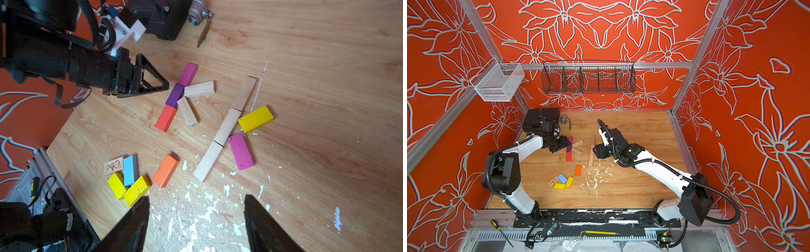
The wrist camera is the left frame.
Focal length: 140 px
Estimate how far the picture tile located at (113, 165) sits to the left or right of the gripper tips. (Unit: cm) A rough figure will do.
left by 21 cm

what's the forward distance to the light blue block located at (130, 170) from the fingertips along the tool axis
(Unit: cm) A rough figure will do.
19 cm

Fingertips to the orange block located at (166, 170): how far, in cm? A rough figure will do.
22 cm

How far does the hand need to go straight ahead to be even with the picture tile located at (113, 165), in cm? A rough figure will do.
21 cm

what sideways move puts the gripper in line with the light blue block located at (130, 170), in cm? A rough figure will do.
left by 16 cm

